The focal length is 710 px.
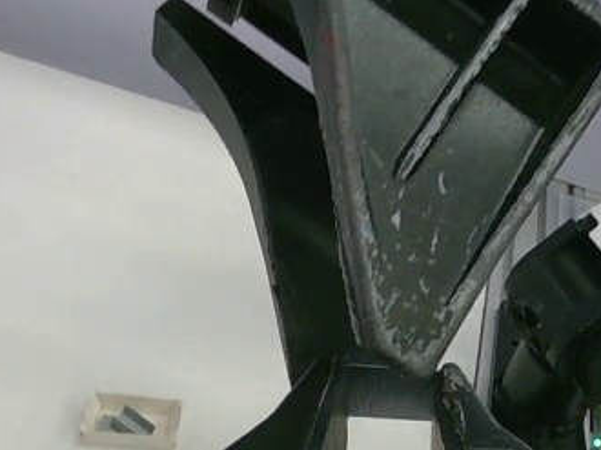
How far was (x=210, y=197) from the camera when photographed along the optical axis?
63.8 cm

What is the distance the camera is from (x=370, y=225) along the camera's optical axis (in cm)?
12.7

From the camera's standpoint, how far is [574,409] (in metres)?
0.460

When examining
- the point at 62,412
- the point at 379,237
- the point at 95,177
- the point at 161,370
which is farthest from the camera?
the point at 95,177

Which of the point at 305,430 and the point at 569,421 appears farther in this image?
the point at 569,421

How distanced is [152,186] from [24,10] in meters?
0.297

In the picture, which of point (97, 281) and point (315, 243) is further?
point (97, 281)

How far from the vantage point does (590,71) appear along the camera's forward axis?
0.140 metres

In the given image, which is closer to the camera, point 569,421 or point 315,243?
point 315,243

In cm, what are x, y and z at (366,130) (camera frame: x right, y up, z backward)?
(1.3, 1.8, -13.5)

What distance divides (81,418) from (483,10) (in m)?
0.387

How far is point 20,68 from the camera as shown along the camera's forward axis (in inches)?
29.31

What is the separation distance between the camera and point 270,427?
10.4 cm

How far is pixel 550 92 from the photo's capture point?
0.484 feet

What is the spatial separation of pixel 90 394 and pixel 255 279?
0.518 ft

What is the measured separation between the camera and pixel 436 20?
148 mm

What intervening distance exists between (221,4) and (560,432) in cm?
39.2

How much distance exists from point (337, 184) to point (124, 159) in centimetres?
55.4

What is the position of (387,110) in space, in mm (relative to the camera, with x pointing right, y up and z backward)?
(17, 22, -137)

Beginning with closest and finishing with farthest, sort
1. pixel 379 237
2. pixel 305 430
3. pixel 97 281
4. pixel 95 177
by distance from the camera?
pixel 305 430
pixel 379 237
pixel 97 281
pixel 95 177

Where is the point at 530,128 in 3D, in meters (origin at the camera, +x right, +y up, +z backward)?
(0.047, 0.020, -0.143)

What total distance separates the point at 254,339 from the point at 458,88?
40.6cm

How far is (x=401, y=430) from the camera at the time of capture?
47.7 centimetres
